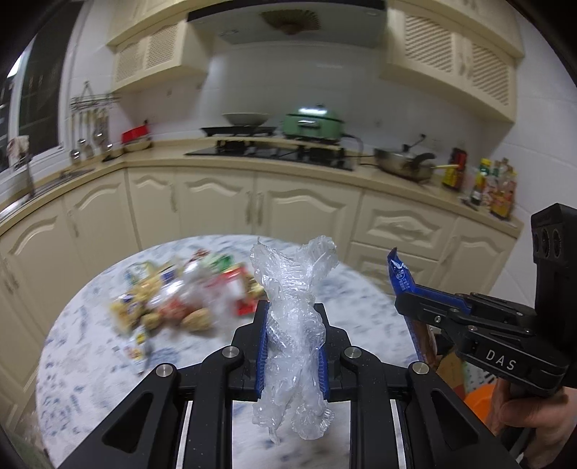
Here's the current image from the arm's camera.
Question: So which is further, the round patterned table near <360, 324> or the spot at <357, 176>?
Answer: the spot at <357, 176>

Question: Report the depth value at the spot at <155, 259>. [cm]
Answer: about 42.6 cm

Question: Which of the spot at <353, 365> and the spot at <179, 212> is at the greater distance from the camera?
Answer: the spot at <179, 212>

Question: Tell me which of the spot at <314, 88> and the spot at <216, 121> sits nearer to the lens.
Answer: the spot at <314, 88>

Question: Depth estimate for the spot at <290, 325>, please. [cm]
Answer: about 10.0 cm

